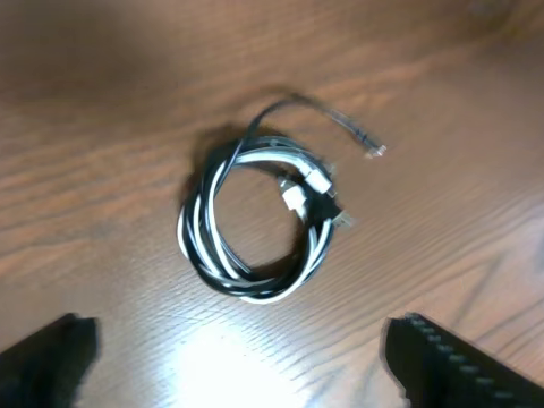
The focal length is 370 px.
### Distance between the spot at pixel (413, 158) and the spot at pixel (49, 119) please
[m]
0.291 metres

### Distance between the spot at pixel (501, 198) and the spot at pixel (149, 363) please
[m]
0.348 metres

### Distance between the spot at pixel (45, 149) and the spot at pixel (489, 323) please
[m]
0.406 metres

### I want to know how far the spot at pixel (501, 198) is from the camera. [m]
0.369 metres

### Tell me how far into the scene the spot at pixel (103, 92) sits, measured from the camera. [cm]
24.7 centimetres

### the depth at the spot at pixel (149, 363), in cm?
25.4 centimetres

